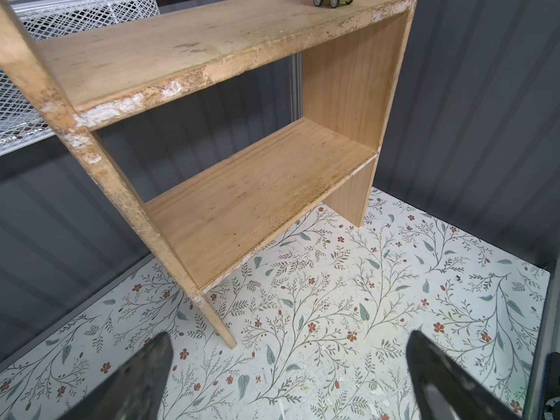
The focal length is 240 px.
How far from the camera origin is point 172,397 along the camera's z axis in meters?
0.405

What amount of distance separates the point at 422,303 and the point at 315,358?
0.775ft

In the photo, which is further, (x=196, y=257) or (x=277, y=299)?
(x=277, y=299)

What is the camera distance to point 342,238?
1.897ft

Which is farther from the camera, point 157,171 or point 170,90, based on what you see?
point 157,171

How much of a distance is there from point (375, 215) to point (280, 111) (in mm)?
411

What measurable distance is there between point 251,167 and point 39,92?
1.058ft

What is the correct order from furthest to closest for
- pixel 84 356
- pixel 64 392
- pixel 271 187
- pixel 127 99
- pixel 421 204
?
pixel 421 204 → pixel 84 356 → pixel 64 392 → pixel 271 187 → pixel 127 99

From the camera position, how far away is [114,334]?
483mm

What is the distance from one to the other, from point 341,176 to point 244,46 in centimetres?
26.0

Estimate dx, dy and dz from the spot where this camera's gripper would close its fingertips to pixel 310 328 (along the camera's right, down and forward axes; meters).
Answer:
(0.058, 0.163, 0.359)

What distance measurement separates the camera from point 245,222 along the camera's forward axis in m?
0.354

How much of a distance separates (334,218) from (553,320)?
448 millimetres

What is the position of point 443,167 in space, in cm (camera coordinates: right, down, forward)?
(39.8, -9.5, 55.7)

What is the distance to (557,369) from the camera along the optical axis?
0.364 metres

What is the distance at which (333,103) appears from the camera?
18.06 inches

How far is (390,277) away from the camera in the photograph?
1.643 ft

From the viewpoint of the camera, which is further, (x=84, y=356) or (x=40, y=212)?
(x=84, y=356)

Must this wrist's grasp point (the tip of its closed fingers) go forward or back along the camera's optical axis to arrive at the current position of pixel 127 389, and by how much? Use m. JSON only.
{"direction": "back", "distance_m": 0.023}

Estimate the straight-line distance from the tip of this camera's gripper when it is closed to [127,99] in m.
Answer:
0.160

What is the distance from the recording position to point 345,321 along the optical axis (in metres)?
0.455

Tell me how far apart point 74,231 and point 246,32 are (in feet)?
1.629

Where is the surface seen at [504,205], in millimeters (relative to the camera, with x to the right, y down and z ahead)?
(502, -10, 506)

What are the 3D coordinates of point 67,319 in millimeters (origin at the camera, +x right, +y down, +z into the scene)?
(-446, 215, 514)

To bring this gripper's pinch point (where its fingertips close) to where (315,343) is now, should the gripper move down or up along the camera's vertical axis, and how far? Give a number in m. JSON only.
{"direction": "down", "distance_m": 0.180}

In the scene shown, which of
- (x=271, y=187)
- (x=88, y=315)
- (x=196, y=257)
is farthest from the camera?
(x=88, y=315)

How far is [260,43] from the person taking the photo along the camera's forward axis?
18.9 cm
